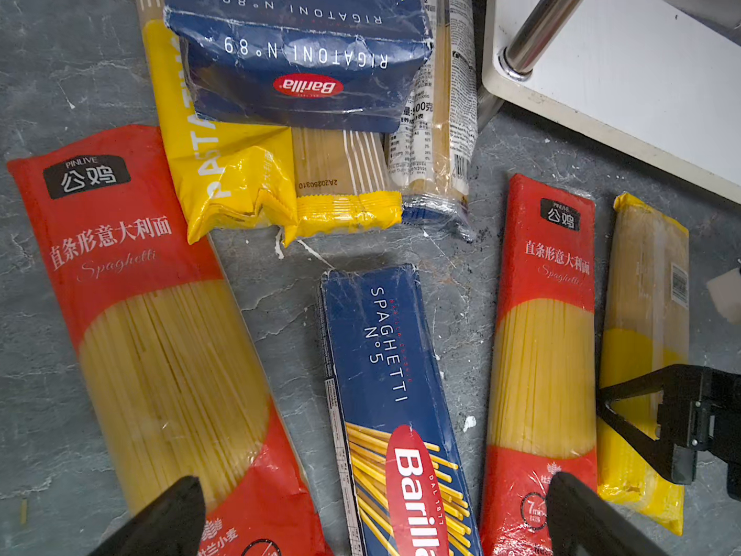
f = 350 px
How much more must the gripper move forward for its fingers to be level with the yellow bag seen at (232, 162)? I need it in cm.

about 15.7 cm

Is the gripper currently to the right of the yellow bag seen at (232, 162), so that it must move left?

yes

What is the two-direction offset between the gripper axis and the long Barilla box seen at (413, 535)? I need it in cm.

right by 2.2 cm and down by 10.7 cm

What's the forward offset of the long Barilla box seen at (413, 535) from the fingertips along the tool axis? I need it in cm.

about 5.6 cm

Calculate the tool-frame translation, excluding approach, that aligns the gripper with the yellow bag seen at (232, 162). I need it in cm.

left by 8.2 cm and up by 6.2 cm

